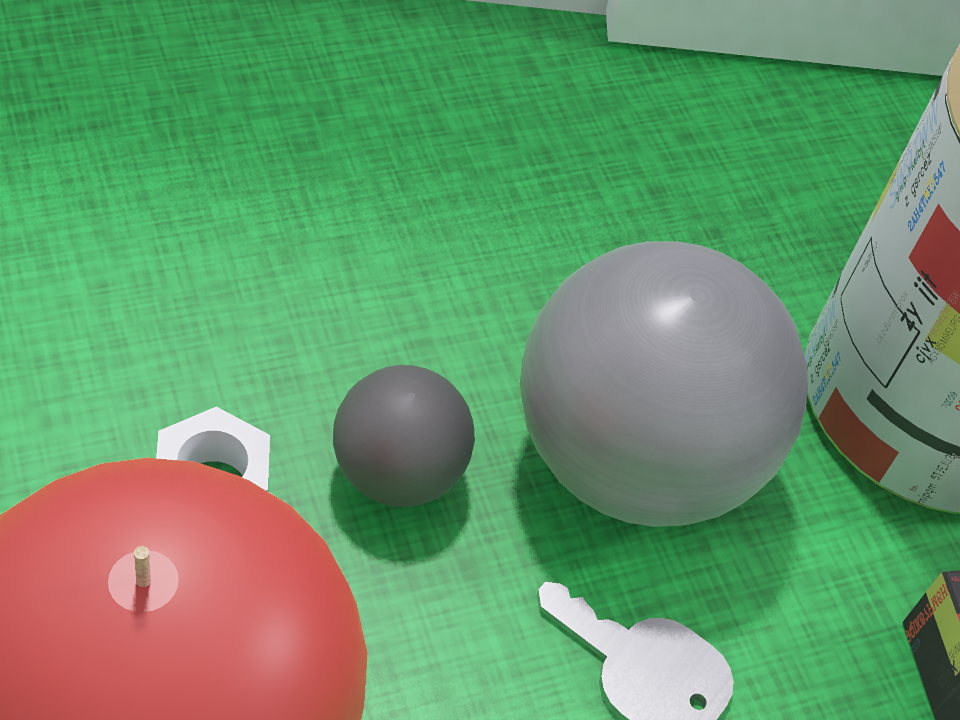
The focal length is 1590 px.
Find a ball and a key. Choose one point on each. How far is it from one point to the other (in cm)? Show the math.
Ball: pixel (403, 435), depth ~ 35.8 cm
Key: pixel (645, 662), depth ~ 36.4 cm
Gap in the image plane ~ 7.6 cm
Depth gap = 36.4 - 35.8 = 0.6 cm
Distance = sqrt(gap in the image plane**2 + depth gap**2) = sqrt(7.6**2 + 0.6**2) = 7.6 cm
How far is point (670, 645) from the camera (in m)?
0.37
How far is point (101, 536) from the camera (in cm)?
28.2
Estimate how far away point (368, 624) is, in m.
0.36
